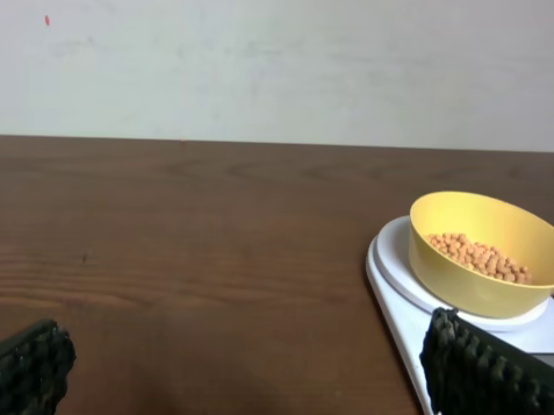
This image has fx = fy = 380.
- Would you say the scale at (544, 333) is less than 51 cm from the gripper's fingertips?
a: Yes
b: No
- a
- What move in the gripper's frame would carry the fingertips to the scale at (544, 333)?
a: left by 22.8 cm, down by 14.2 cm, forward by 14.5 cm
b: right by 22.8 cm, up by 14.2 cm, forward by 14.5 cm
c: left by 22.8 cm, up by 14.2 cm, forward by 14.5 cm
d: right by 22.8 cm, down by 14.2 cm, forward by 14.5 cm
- d
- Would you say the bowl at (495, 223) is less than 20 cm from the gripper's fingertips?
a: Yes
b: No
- b
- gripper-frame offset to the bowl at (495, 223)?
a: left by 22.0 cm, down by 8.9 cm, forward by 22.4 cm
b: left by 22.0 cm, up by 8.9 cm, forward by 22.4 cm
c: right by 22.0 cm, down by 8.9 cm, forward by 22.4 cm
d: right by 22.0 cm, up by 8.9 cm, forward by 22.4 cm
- c
